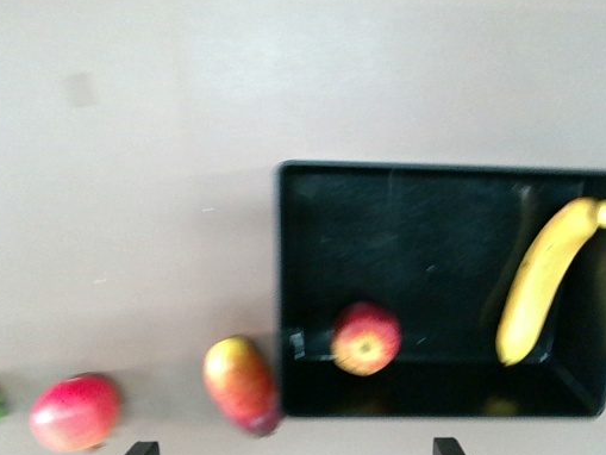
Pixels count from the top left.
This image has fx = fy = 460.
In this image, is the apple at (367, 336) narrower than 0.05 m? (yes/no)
no
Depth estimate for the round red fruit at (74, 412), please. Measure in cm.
Somewhere near 47.7 cm.
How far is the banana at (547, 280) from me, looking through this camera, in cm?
About 47.5 cm.
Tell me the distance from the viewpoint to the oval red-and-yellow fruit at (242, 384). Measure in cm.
Close to 48.7 cm.
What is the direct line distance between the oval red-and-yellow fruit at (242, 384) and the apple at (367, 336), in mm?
My estimate is 144 mm.
